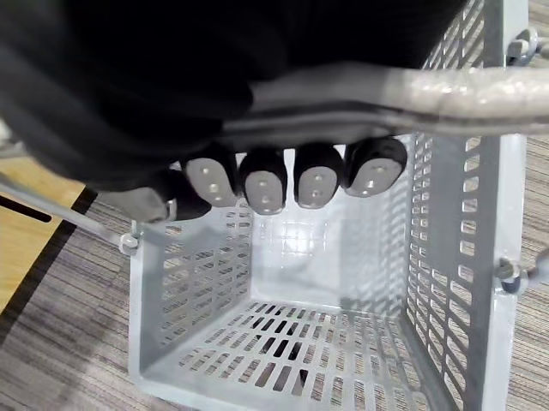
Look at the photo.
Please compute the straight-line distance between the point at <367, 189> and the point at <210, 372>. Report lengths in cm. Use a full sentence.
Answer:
The vector from the point at <367, 189> to the point at <210, 372> has a length of 22.1 cm.
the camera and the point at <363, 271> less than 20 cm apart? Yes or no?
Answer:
No.
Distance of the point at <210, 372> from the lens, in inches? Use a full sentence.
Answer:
The distance between the lens and the point at <210, 372> is 9.2 in.
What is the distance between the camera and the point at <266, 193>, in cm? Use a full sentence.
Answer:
Looking through the camera, the point at <266, 193> is about 9.3 cm away.
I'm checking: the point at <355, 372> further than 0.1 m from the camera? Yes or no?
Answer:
Yes.
